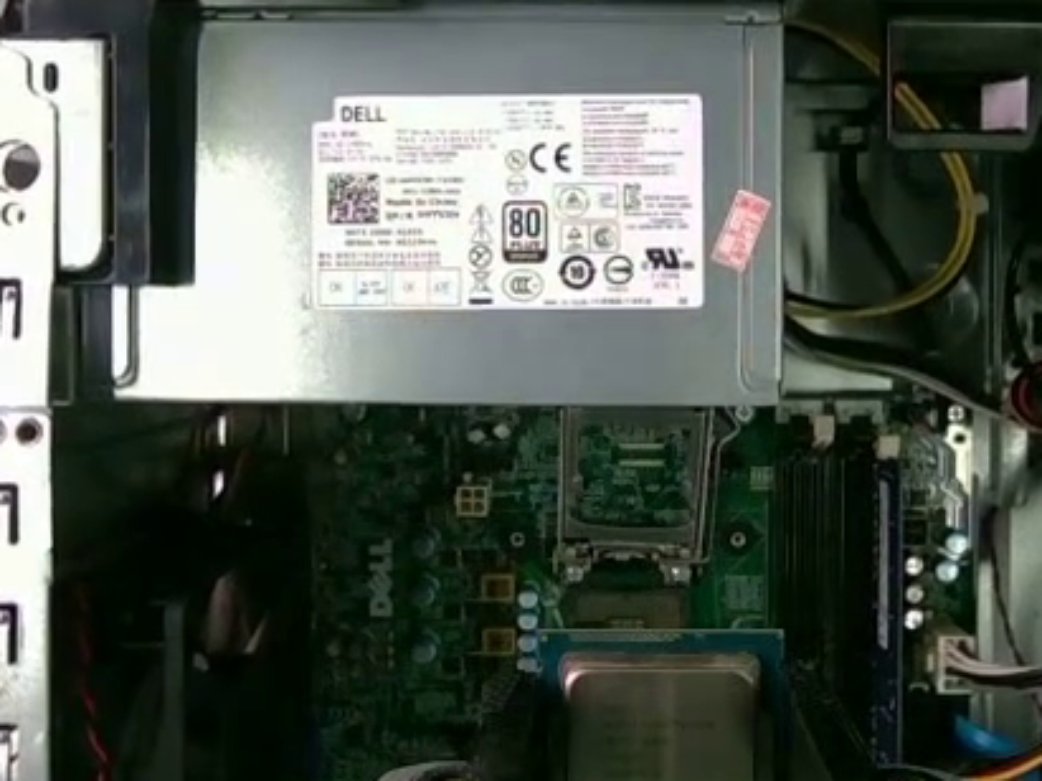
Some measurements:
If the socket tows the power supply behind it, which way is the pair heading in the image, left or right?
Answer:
right
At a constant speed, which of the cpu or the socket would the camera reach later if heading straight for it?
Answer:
the socket
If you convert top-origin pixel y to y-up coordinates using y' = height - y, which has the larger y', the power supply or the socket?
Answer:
the power supply
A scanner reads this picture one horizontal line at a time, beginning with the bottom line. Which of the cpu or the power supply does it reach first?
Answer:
the cpu
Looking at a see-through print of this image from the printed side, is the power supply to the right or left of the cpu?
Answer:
left
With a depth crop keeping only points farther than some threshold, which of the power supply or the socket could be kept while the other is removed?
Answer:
the socket
